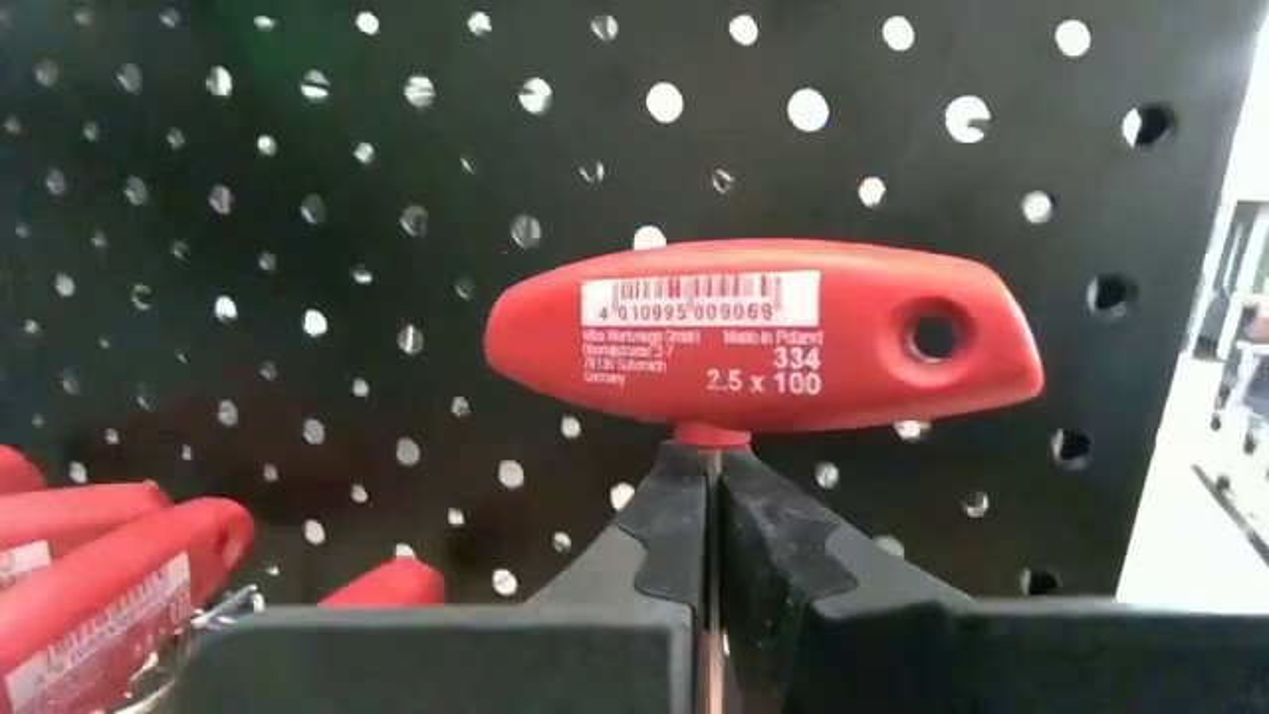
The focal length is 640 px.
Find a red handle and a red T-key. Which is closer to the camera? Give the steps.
Red handle: pixel (94, 611), depth ≈ 11.0 cm
Red T-key: pixel (54, 518), depth ≈ 13.3 cm
Comparison: 11.0 < 13.3
Closer to the camera: red handle
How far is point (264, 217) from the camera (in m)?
0.142
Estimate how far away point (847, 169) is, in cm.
10.8
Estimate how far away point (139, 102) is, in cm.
14.5
